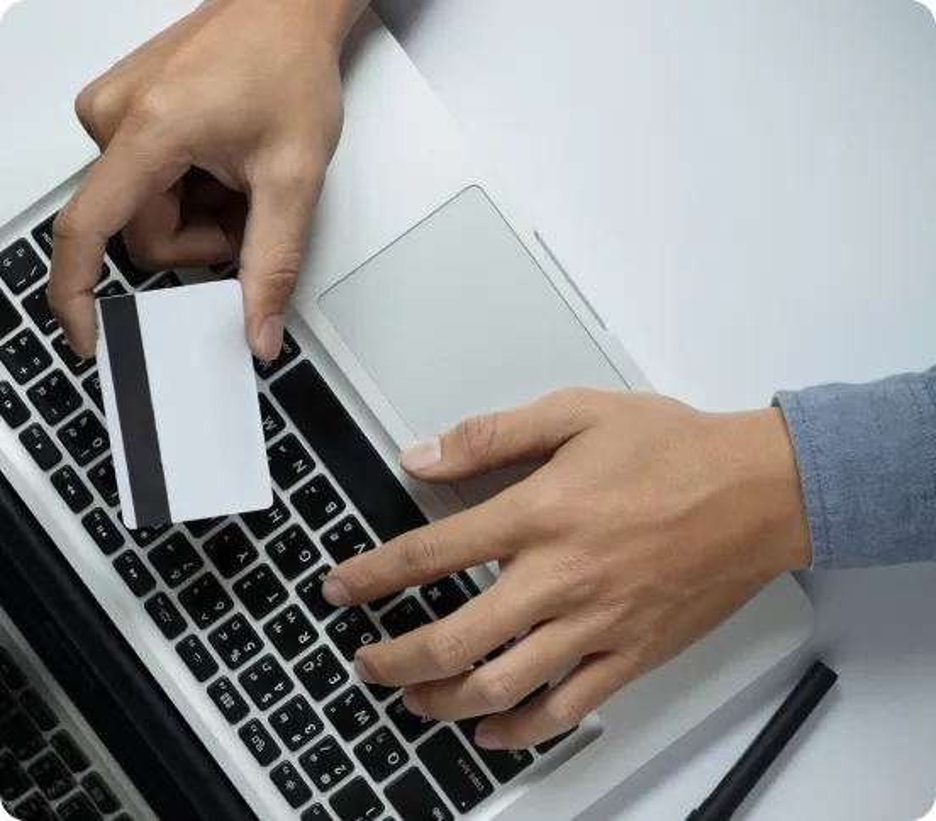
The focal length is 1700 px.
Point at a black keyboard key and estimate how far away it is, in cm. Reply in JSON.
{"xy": [346, 452], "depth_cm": 63.9}
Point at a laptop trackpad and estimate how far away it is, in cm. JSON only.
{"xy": [462, 321], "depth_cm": 64.6}
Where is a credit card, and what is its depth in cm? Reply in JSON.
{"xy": [182, 404], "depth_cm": 61.7}
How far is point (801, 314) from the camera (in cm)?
70.6
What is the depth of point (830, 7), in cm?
70.8
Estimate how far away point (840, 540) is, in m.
0.650
